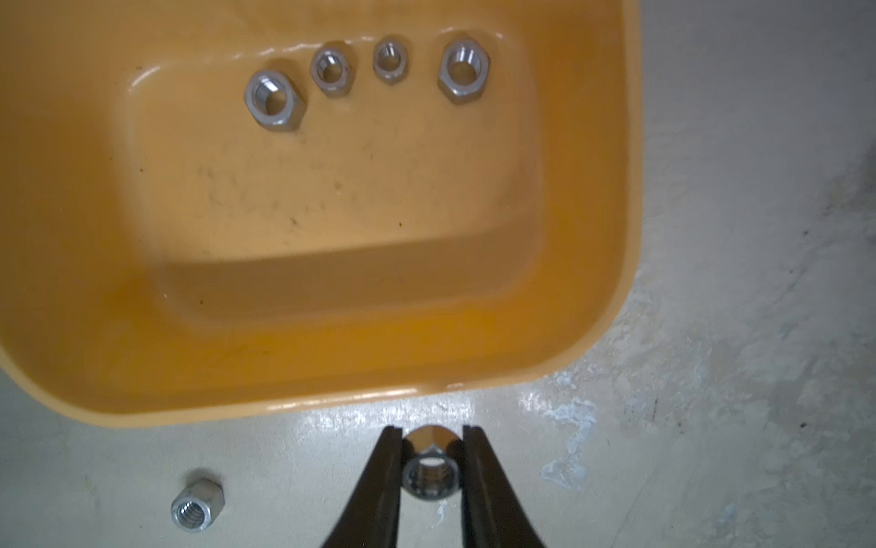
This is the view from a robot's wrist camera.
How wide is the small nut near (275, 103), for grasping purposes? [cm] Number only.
2.4
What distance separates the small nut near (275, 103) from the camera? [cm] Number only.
16.1
